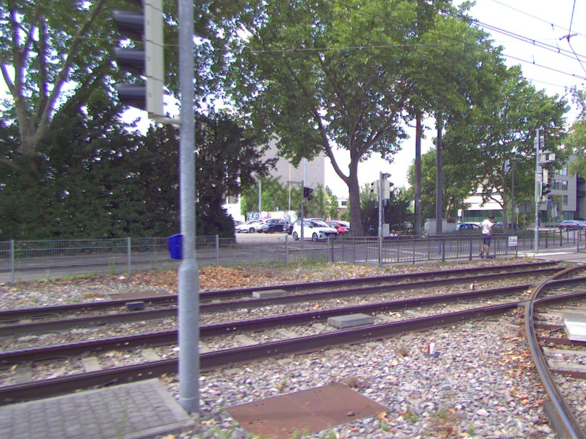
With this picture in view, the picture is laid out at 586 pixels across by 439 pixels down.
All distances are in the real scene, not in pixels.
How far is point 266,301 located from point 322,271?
453cm

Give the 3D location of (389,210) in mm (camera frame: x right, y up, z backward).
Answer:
(6532, 619, -30605)

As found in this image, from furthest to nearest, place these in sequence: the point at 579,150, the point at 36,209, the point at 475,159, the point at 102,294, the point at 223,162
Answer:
the point at 579,150
the point at 475,159
the point at 223,162
the point at 36,209
the point at 102,294

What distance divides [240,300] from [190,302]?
0.96m

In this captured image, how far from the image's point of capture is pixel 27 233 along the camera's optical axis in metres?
20.3

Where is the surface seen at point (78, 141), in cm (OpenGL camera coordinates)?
(-886, 314, -2084)

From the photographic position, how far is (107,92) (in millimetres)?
3842

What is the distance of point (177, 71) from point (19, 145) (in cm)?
1913

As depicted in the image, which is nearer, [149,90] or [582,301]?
[149,90]

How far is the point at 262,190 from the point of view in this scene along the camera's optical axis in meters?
64.9

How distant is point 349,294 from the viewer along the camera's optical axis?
9.62 meters

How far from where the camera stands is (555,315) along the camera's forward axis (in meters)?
7.05

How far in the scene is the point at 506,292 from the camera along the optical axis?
956 centimetres

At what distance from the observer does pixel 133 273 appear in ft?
43.0

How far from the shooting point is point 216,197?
25.2m

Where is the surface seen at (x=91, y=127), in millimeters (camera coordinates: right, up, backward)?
(-9129, 4043, -22794)

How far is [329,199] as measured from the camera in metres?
70.7

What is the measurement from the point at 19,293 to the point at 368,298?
7.86m

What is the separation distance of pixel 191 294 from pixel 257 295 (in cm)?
172

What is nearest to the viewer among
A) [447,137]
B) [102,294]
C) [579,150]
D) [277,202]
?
[102,294]

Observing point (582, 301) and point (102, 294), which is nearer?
point (582, 301)

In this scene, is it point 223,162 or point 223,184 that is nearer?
point 223,162

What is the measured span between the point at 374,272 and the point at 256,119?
13.6 m
